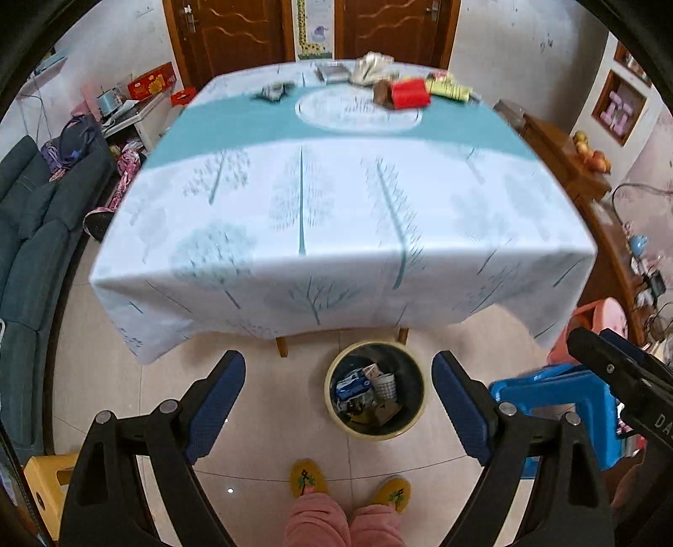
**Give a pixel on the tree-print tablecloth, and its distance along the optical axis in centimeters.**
<336, 219>, 22.5 cm

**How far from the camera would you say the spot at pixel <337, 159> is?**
26.7 cm.

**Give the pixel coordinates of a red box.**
<409, 94>

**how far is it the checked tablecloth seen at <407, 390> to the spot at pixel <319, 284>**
Can't see any checked tablecloth.

